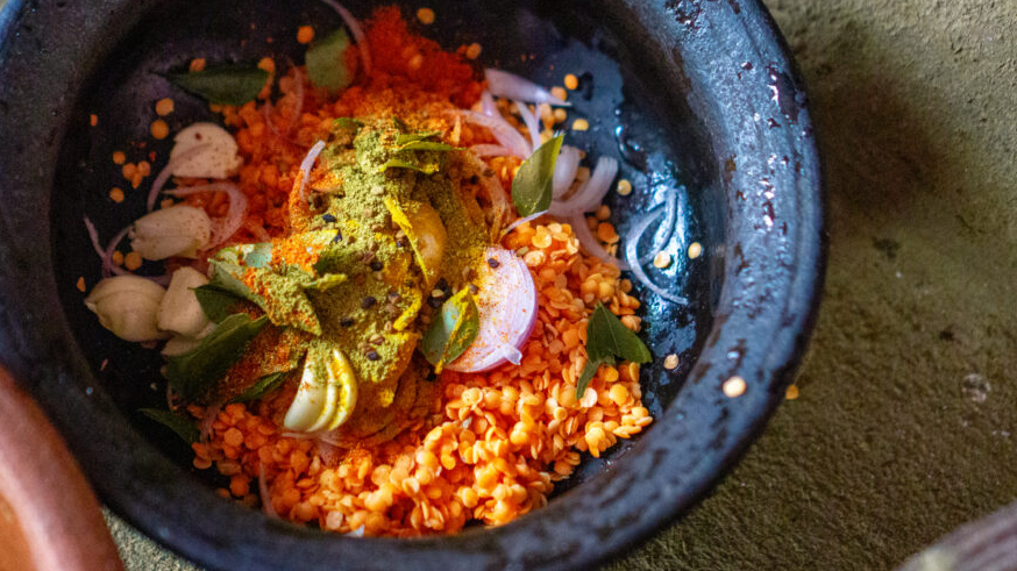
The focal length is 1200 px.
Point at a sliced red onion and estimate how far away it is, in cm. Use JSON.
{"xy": [500, 312], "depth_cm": 31.1}
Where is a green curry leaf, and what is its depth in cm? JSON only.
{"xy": [223, 81], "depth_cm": 33.8}
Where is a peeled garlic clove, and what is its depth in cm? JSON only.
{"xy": [127, 307], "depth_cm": 31.3}
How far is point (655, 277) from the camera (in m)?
0.33
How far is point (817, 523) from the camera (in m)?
0.35
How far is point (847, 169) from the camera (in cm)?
37.1
